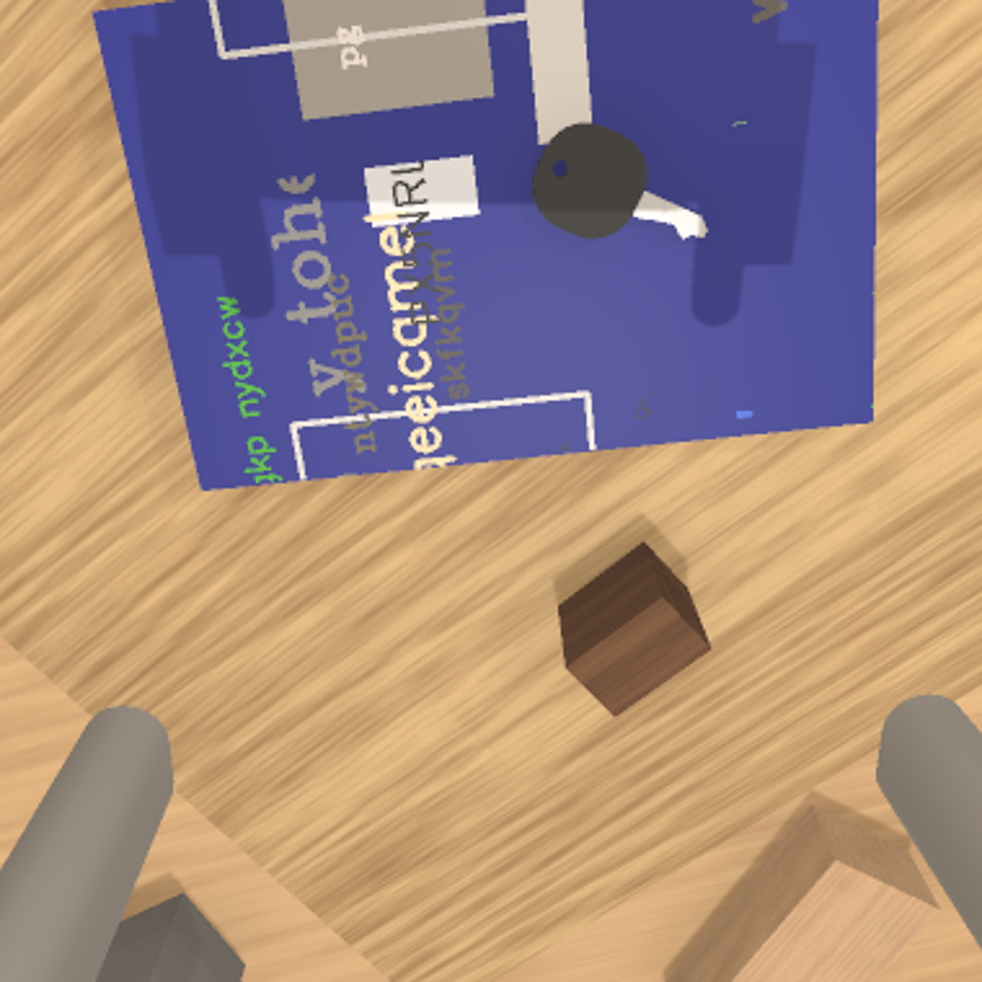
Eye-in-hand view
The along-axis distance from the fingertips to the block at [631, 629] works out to 100 mm.
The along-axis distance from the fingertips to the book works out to 120 mm.
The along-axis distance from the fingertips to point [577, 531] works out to 130 mm.
